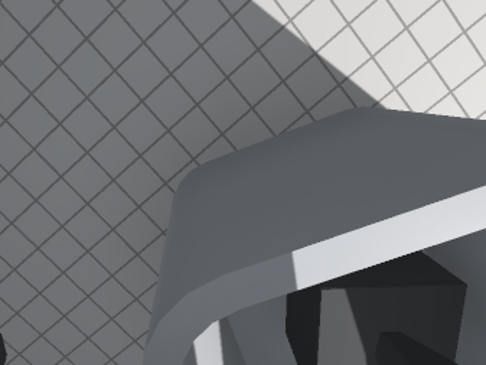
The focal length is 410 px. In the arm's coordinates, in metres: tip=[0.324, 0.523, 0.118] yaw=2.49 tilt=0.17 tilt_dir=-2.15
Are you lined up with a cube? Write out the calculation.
Cube: at (355, 319)
Going straight down, the gripper lands at: (192, 246)
Offset right in the image ≈ 0.043 m
Offset up in the image ≈ -0.004 m
Image right, in the arm's axes = (cos(yaw), sin(yaw)) = (cos(2.49), sin(2.49)) = (-0.795, 0.606)
Image up, in the arm's axes = (-sin(yaw), cos(yaw)) = (-0.606, -0.795)
Move = offset right * image right + offset up * image up = 0.043 * (-0.795, 0.606) + (-0.004) * (-0.606, -0.795) = (-0.032, 0.029) m
Target = tip + move = (0.324, 0.523) + (-0.032, 0.029) = (0.292, 0.552) m
Distance to move = sqrt((-0.032)^2 + 0.029^2) = 0.043 m
Lined up (within 0.02 m)? 0.043 >= 0.02, so no
